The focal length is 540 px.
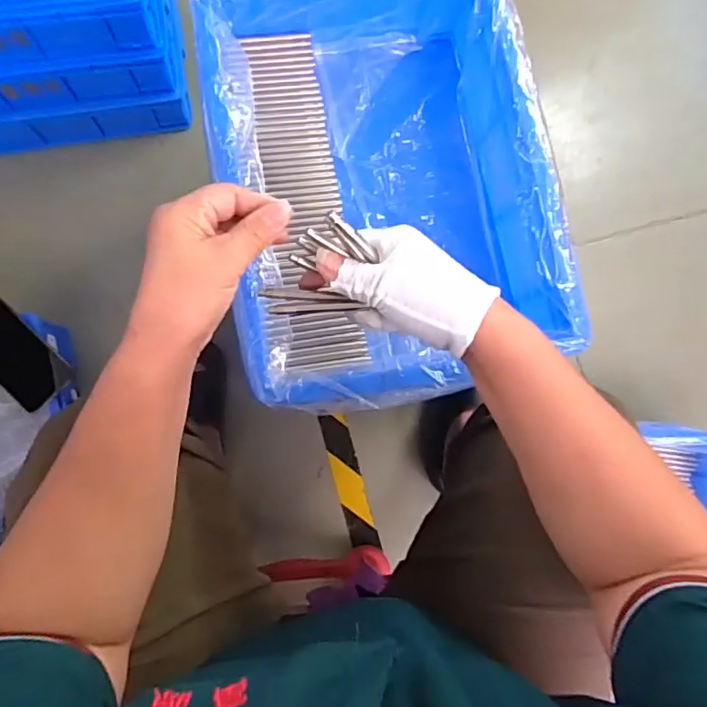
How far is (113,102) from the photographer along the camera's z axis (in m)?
0.76

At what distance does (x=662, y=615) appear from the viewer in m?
0.32

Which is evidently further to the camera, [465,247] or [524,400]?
[465,247]

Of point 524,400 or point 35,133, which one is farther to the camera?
point 35,133

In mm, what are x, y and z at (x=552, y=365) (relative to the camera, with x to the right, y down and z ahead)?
(123, 6, 345)

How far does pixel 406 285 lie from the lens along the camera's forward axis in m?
0.34

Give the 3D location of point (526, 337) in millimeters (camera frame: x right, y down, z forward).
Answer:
(108, -12, 343)

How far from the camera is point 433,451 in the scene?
885mm

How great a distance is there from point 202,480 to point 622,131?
0.97 metres

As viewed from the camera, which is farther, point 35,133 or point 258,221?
point 35,133

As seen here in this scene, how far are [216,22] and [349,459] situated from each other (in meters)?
0.63

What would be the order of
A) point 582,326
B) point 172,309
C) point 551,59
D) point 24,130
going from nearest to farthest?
point 172,309 → point 582,326 → point 24,130 → point 551,59

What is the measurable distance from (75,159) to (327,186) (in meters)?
0.54

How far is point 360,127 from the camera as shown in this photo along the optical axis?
23.00 inches

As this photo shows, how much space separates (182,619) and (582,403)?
1.038 feet

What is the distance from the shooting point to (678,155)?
3.300 ft

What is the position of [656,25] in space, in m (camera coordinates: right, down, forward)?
(0.569, -0.621, 0.969)

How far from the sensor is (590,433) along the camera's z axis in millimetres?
348

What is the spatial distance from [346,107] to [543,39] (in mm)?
591

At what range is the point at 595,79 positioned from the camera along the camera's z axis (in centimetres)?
96.0

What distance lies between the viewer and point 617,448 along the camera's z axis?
0.36m

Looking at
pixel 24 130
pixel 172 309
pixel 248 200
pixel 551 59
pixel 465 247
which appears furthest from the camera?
pixel 551 59

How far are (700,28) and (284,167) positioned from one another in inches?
37.20
